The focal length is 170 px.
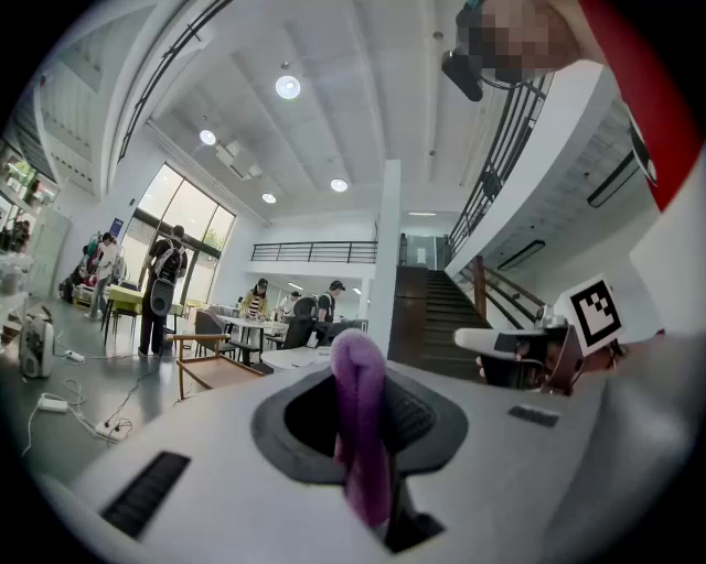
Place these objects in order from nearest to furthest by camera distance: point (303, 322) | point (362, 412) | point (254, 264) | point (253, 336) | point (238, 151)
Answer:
point (362, 412) < point (303, 322) < point (253, 336) < point (238, 151) < point (254, 264)

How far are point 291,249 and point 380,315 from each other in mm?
5394

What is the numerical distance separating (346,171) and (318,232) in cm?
217.7

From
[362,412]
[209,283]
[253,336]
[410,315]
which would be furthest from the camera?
[209,283]

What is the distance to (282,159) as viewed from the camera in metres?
3.956

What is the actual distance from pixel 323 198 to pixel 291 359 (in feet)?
18.964

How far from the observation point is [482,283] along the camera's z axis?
233.3 centimetres

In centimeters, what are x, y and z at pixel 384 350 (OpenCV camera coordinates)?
(11.8, 27.5, 62.7)

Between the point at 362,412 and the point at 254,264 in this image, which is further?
the point at 254,264

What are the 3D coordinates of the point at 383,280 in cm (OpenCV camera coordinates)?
(12.2, -0.6, 70.5)

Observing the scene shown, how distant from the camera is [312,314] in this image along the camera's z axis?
1.233 metres

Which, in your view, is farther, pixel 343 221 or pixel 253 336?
pixel 343 221

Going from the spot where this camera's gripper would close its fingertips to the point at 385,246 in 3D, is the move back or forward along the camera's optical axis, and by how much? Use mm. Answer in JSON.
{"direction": "forward", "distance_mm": 634}

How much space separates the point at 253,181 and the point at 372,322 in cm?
603.6

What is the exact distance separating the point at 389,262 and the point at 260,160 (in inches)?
216.67

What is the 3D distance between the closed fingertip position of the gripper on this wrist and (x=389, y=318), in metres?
0.569

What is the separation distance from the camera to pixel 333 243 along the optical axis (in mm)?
5196

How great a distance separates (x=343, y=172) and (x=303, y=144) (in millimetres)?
1396

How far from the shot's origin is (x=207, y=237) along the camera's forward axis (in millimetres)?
4132

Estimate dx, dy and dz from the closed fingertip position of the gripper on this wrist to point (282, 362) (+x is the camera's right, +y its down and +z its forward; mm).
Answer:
(-347, 332, 596)

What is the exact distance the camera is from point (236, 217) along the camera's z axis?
4869mm

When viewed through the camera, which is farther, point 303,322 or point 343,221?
point 343,221

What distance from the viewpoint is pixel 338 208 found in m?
5.576

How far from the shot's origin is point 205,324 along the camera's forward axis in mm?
1382

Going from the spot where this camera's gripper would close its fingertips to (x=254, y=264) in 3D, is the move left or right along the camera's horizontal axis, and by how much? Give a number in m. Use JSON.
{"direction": "left", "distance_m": 3.645}

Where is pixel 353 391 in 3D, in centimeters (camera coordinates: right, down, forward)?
(-0.1, 6.1, 8.2)

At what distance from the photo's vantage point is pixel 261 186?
4685 mm
